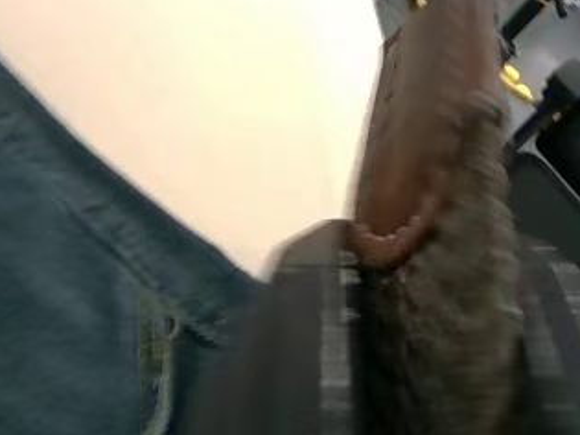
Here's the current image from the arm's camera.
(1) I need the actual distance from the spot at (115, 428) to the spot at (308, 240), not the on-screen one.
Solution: ~0.110 m
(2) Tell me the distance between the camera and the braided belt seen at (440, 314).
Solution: ~0.064 m
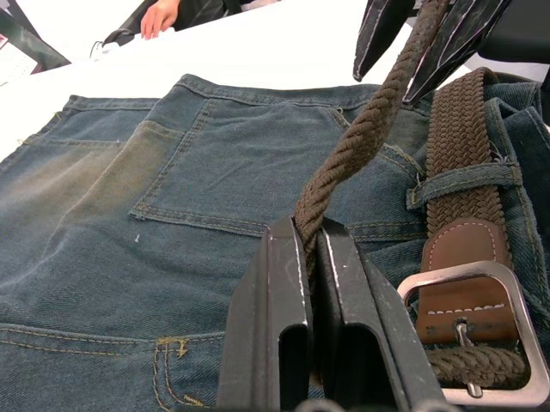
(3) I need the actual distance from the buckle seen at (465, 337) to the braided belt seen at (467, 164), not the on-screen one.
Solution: ~0.094 m
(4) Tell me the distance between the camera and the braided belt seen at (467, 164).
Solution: ~0.172 m
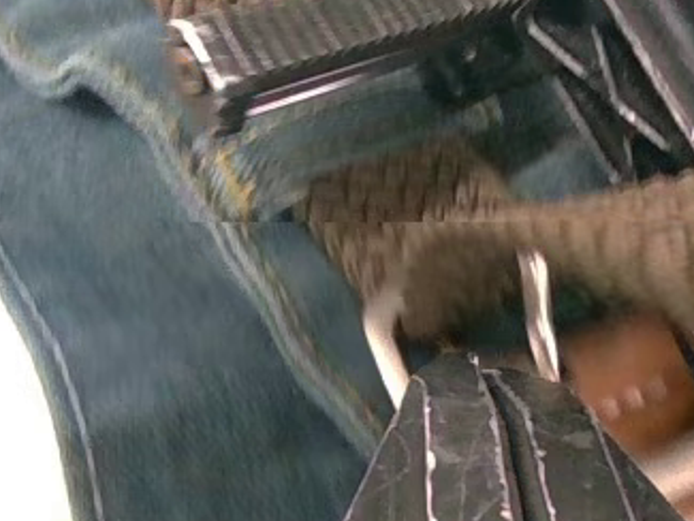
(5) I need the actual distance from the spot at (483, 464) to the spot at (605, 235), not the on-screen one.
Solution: ~0.026 m
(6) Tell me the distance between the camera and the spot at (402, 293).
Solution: ~0.114 m
